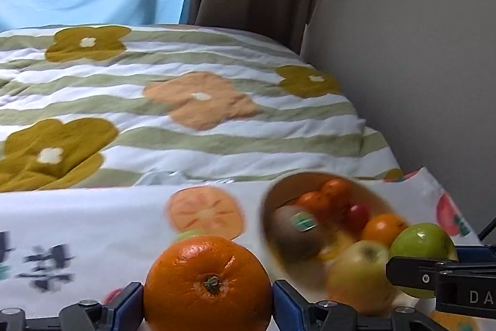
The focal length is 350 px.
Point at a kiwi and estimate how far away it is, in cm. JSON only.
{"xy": [297, 236], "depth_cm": 32.3}
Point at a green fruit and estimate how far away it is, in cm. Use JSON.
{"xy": [423, 240], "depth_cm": 19.4}
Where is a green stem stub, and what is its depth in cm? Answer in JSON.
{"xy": [213, 283], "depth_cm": 12.9}
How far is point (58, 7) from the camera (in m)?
1.229
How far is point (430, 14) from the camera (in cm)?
77.4
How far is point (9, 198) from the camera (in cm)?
34.6
